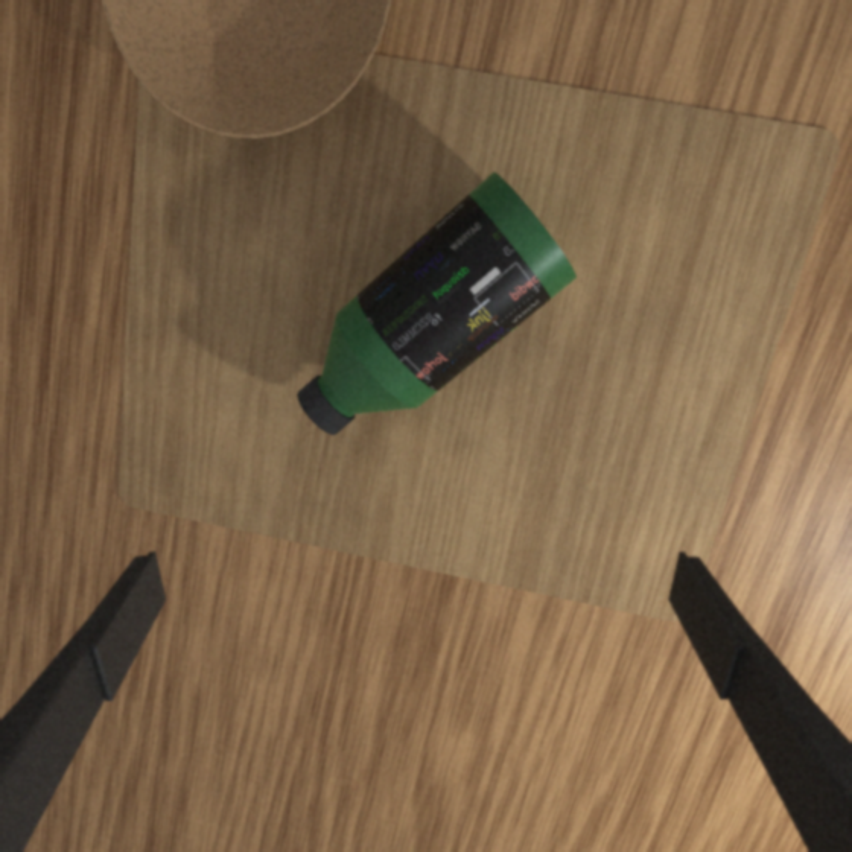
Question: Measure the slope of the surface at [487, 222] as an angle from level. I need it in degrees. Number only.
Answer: 27

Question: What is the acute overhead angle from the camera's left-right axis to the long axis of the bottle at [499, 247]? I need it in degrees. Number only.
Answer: 40

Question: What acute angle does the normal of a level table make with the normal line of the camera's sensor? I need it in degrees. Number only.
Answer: 15

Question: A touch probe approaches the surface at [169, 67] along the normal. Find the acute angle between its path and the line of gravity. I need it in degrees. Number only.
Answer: 44

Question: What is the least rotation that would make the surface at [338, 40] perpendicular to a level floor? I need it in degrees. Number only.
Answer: 49

